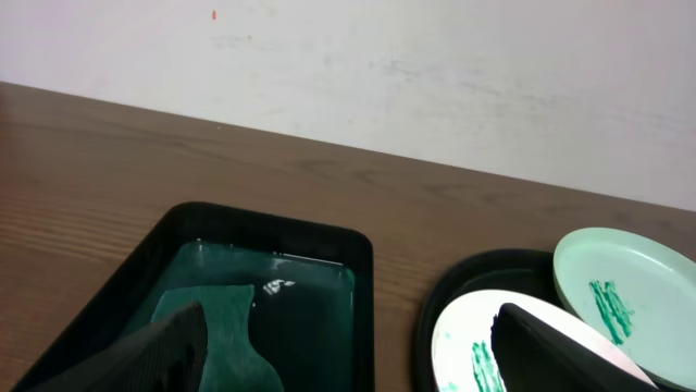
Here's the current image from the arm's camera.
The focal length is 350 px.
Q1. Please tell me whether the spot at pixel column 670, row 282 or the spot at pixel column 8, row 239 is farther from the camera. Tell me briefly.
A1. The spot at pixel column 670, row 282, by depth.

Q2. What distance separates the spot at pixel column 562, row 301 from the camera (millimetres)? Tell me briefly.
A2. Somewhere near 347 mm.

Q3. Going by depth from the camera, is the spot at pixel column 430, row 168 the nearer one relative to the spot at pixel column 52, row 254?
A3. no

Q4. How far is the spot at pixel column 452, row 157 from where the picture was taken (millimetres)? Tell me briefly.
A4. 626 mm or so.

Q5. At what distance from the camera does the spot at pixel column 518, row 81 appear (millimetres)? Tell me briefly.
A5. The camera is 555 mm from the spot at pixel column 518, row 81.

